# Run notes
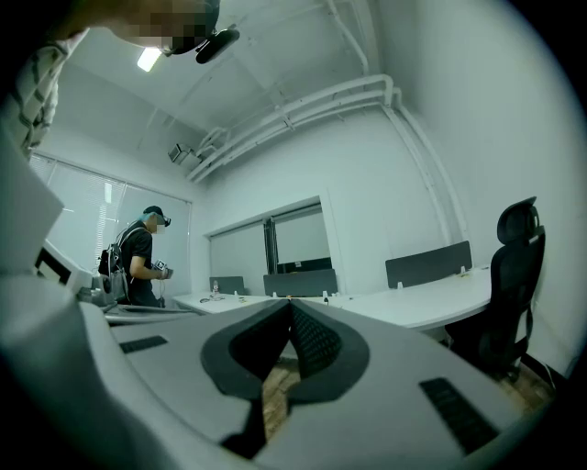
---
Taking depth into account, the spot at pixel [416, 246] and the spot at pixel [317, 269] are 3.3 ft apart.
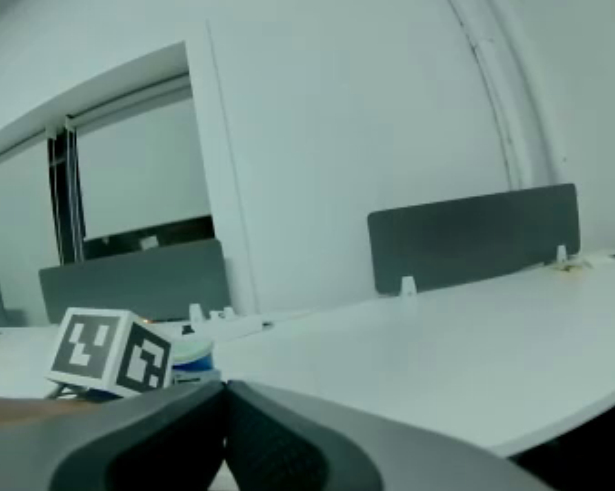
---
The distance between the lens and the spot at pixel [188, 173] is 3.4 ft.
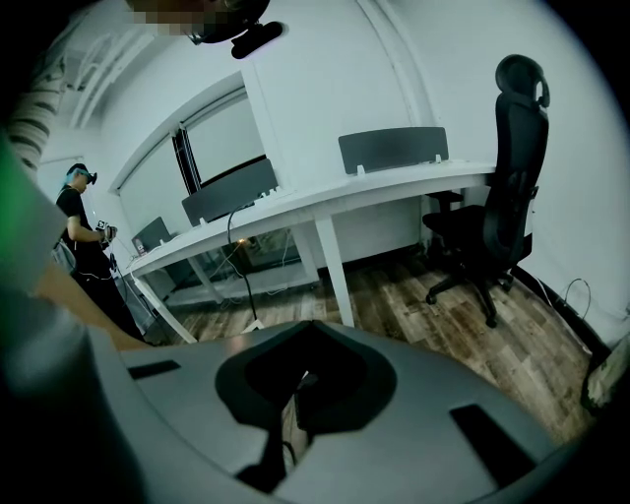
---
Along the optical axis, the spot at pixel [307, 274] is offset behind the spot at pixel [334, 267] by 2.4 ft.
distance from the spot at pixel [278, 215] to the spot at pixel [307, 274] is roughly 2.9 ft
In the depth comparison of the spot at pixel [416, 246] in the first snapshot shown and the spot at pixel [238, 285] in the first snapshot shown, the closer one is the spot at pixel [416, 246] in the first snapshot shown.
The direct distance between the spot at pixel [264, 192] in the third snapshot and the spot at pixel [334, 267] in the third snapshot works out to 2.3 ft.
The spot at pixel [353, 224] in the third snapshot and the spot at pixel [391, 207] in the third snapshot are 1.0 ft apart.
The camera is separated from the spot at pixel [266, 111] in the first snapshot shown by 5.7 ft.
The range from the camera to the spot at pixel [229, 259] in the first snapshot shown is 6.7 ft.
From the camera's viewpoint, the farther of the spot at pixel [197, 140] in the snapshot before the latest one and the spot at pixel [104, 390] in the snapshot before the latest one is the spot at pixel [197, 140] in the snapshot before the latest one.
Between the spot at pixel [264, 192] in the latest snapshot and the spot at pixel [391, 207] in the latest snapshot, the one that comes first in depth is the spot at pixel [264, 192] in the latest snapshot.
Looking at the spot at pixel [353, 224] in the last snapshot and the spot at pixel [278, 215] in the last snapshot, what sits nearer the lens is the spot at pixel [278, 215] in the last snapshot.
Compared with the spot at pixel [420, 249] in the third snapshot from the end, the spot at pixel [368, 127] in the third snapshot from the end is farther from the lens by 1.1 ft.
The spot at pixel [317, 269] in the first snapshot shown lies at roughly 4.9 ft from the camera.
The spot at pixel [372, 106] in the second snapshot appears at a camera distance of 2.9 ft.
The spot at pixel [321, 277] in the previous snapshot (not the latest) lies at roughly 2.9 ft from the camera.
